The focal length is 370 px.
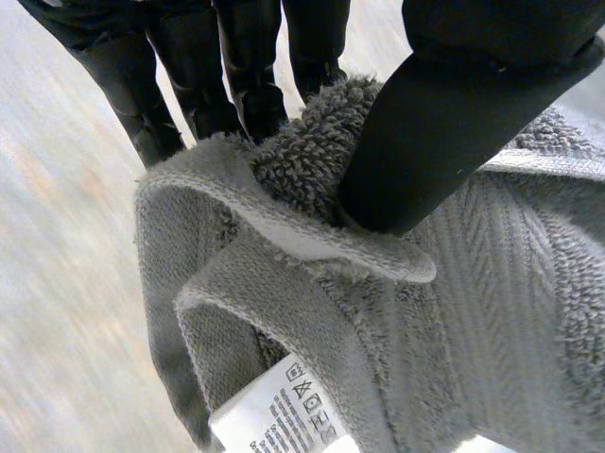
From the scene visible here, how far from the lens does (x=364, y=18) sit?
66.9 centimetres

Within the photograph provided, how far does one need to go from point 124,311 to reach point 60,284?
0.280 feet

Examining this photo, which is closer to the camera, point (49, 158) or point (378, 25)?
point (49, 158)

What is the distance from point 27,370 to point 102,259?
0.526 ft

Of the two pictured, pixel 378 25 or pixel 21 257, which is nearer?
pixel 21 257

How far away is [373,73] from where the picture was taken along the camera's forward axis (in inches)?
26.37

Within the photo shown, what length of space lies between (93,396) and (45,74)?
0.43 m

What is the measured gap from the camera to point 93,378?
0.49 metres

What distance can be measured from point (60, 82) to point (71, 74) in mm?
18

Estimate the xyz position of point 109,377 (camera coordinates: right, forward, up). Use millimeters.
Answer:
(-261, 494, -200)

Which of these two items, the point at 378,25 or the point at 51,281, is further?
the point at 378,25

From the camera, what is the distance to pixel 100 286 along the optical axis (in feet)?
1.62

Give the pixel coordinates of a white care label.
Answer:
(284, 415)

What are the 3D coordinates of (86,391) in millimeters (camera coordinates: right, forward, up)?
(-285, 484, -213)

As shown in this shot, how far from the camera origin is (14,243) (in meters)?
0.46

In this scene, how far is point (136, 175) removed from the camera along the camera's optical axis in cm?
51.2

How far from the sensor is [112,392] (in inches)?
19.49

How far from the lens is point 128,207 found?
0.51 meters
